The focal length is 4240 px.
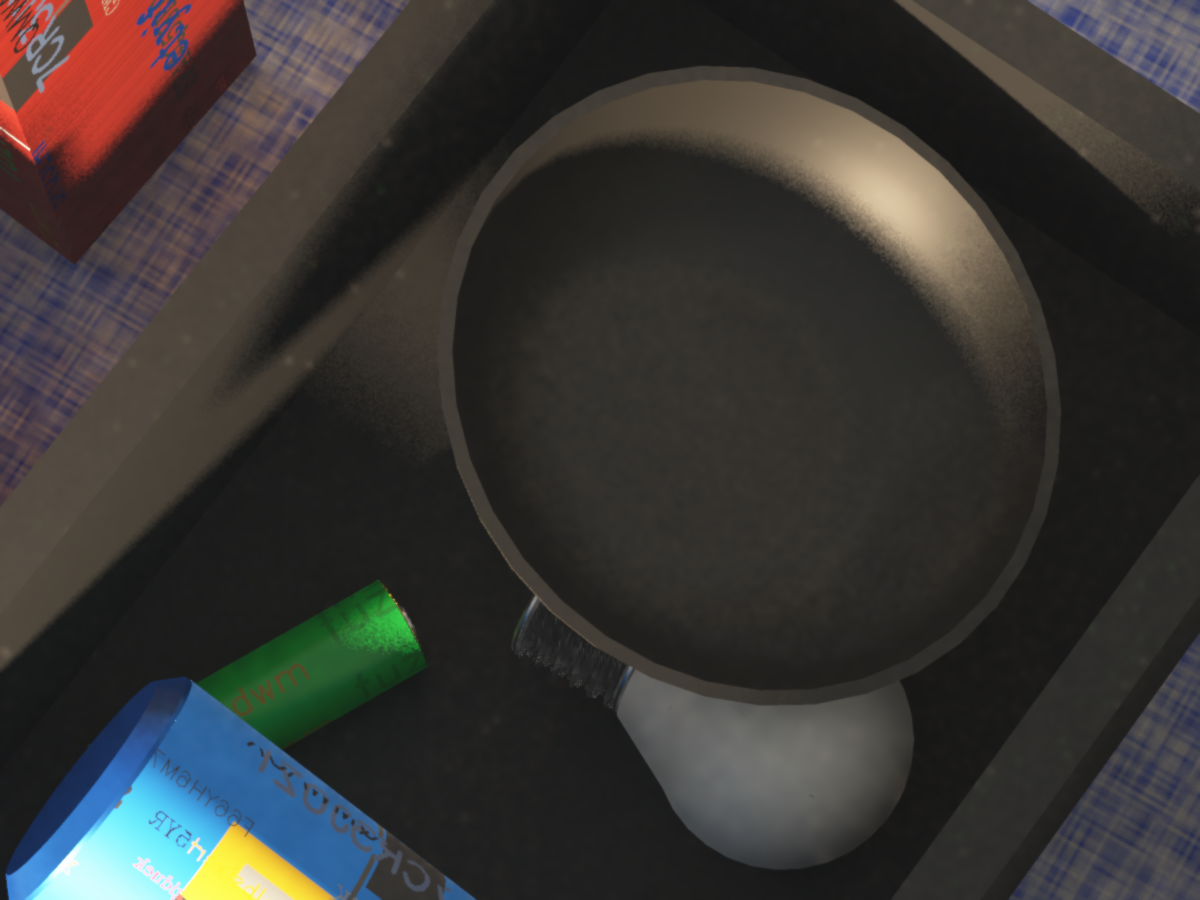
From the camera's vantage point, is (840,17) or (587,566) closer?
(587,566)

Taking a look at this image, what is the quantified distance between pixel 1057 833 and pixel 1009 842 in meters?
0.08

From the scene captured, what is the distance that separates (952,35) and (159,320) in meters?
0.17

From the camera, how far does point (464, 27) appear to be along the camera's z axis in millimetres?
863

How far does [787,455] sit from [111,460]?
138 millimetres

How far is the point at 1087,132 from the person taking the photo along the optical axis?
86.2 centimetres

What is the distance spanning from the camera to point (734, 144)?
33.96 inches

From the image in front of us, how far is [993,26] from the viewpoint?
86.2 cm

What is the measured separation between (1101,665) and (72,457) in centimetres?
20.6

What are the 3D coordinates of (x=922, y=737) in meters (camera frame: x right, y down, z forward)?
(0.068, 0.060, 0.891)

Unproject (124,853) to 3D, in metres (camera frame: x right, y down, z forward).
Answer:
(-0.085, 0.072, 0.763)

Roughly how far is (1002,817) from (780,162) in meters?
0.15

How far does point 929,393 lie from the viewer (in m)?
0.87

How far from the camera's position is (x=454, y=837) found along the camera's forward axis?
88.6cm

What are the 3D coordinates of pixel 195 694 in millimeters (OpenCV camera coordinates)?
(-74, 45, 782)

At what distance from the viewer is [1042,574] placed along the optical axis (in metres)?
0.90

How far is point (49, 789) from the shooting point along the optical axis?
0.89 m

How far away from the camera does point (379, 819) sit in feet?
2.91

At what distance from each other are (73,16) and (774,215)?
148 mm
